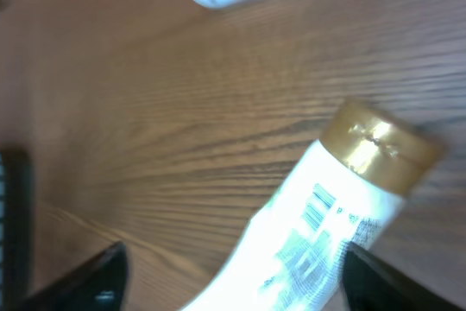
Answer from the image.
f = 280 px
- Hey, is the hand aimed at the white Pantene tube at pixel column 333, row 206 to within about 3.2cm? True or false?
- false
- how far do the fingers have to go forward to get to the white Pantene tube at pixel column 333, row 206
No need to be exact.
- 4cm
